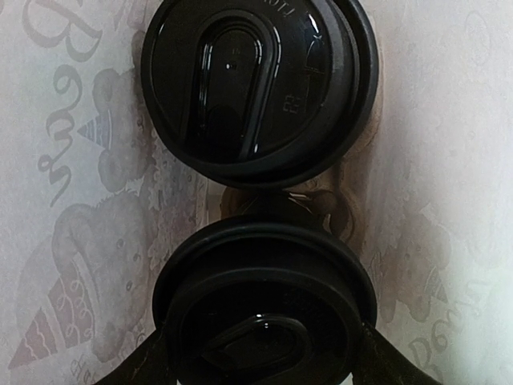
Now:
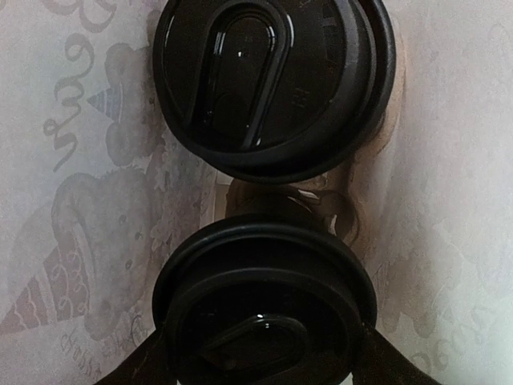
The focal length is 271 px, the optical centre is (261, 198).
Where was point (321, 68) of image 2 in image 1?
moved
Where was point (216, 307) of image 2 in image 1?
moved
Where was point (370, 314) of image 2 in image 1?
on the gripper
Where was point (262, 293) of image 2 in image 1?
moved
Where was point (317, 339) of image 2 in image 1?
on the gripper
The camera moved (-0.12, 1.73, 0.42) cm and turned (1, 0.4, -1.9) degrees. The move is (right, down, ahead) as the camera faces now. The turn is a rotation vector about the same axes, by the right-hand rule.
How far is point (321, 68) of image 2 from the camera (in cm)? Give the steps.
Match in image 1: it moved, so can't triangulate
Depth ≈ 8.2 cm
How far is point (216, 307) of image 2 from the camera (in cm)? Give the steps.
Match in image 1: it moved, so can't triangulate
Depth ≈ 7.5 cm
